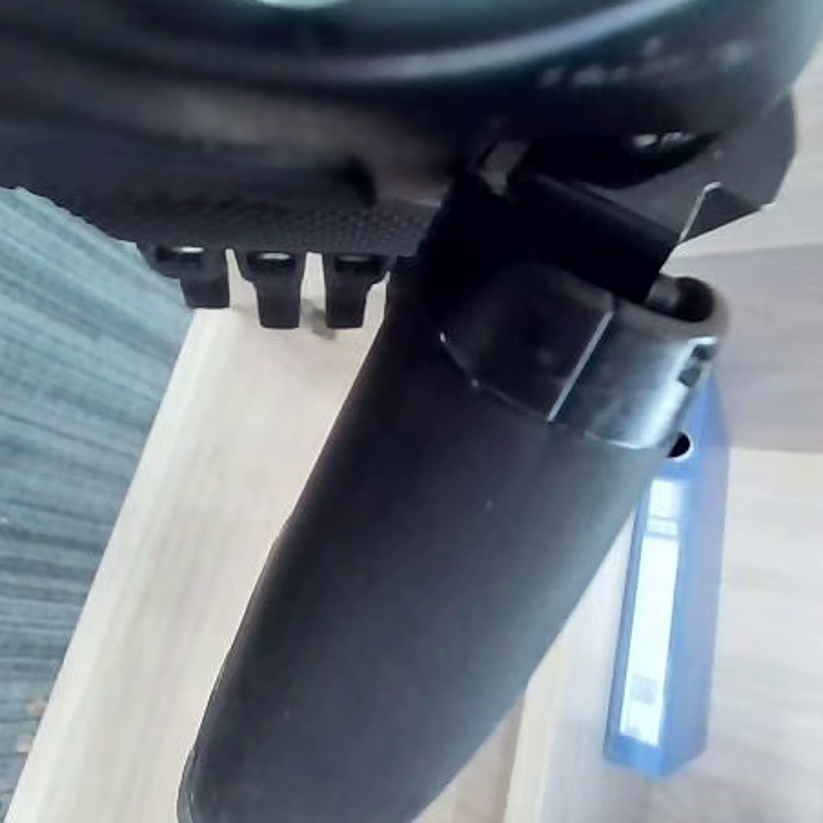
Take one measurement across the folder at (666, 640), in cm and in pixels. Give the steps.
Physical size ≈ 26.1 cm
Opposite edges: (650, 772), (697, 398)
Apparent size = √((697 - 650)² + (772 - 398)²) = 377 px
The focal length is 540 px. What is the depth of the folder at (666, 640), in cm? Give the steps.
Distance from the camera = focal length · physical size / apparent size = 540 · 26.1 / 377 = 37.4 cm
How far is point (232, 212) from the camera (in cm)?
7.4
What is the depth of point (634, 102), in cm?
4.7
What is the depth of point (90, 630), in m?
0.54
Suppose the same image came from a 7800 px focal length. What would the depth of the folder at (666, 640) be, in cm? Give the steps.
Distance from the camera = focal length · physical size / apparent size = 7800 · 26.1 / 377 = 540.0 cm
